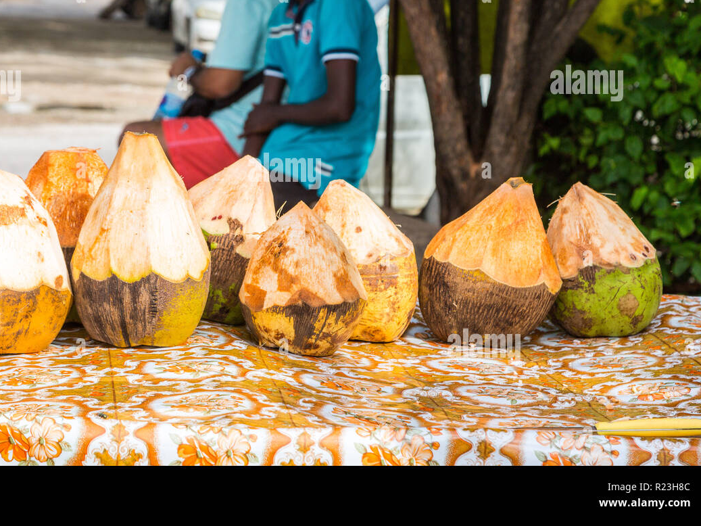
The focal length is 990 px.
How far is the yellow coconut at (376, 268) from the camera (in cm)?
205.9
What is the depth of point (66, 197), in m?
2.084
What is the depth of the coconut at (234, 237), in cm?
210.9
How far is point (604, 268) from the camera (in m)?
2.107
